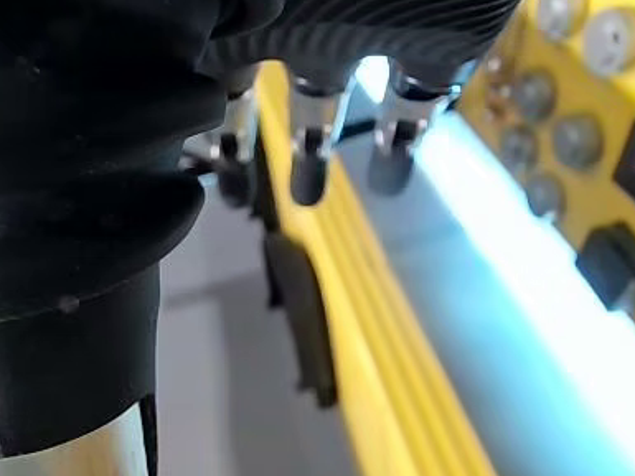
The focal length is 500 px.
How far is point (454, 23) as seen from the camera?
0.354 ft

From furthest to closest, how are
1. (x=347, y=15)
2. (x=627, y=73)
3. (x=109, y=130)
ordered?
(x=627, y=73) > (x=347, y=15) > (x=109, y=130)

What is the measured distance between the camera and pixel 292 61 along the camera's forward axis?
0.378 feet

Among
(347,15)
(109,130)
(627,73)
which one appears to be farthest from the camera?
(627,73)

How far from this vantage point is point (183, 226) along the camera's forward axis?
0.244ft

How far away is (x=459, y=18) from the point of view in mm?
107

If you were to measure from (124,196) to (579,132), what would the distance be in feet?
2.481

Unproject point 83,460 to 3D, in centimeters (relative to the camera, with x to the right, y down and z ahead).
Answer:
(-3.7, 3.6, 7.3)

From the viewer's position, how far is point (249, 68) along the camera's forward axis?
0.114 m

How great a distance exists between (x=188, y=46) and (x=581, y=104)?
30.29 inches

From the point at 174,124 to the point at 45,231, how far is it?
2.2 cm

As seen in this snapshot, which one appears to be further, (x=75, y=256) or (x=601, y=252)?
(x=601, y=252)

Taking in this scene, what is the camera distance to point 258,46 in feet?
0.342

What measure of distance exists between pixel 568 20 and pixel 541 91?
0.104 metres

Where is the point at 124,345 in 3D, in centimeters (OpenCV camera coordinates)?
(-3.0, 1.7, 7.3)

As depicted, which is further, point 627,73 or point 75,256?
point 627,73

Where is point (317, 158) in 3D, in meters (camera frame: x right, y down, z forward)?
(0.000, -0.027, 0.177)

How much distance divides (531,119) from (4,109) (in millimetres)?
866

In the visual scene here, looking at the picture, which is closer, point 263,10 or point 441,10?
point 263,10

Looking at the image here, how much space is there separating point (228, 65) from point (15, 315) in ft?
0.230

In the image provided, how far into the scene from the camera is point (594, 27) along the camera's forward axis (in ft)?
2.235

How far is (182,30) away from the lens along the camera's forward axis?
2.54 inches

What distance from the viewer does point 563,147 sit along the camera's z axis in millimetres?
739
